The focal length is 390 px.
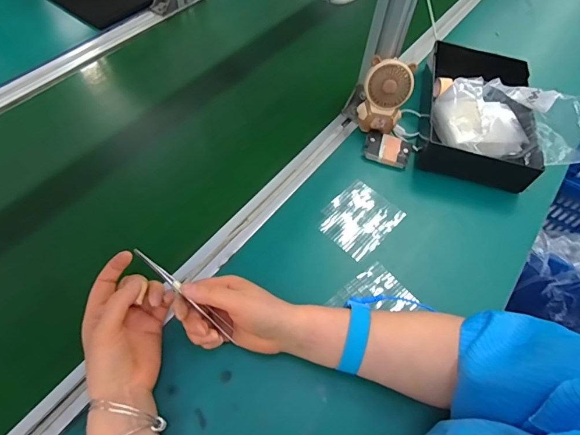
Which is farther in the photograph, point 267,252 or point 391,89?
point 391,89

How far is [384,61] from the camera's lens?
54.4 centimetres

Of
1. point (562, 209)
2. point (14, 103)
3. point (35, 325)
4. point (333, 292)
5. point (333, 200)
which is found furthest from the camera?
point (562, 209)

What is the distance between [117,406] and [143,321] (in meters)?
0.09

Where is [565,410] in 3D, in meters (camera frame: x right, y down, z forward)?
(0.172, 0.120, 0.240)

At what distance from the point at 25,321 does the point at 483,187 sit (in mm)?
875

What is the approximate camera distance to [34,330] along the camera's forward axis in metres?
0.78

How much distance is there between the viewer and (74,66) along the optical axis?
26.29 inches

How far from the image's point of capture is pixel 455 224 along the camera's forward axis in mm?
531

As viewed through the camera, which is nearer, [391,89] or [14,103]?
[391,89]

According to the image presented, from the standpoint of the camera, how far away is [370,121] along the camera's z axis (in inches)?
22.82

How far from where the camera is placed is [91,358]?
346mm

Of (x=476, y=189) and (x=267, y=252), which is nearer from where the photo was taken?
(x=267, y=252)

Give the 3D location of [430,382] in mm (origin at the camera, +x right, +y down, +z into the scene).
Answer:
(136, 159, 372)

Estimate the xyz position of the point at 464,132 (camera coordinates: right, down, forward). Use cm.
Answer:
(23.9, -11.7, 52.8)

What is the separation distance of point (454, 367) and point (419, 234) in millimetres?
194

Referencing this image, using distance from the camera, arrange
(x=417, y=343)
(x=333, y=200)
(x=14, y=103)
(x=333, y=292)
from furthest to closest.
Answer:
(x=14, y=103)
(x=333, y=200)
(x=333, y=292)
(x=417, y=343)

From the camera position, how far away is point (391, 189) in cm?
54.8

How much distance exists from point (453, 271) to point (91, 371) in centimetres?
42.4

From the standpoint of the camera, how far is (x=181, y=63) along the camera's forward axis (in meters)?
0.68

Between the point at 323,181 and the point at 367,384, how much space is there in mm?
275

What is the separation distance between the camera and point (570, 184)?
3.354 ft

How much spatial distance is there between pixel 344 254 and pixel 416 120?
0.28 metres
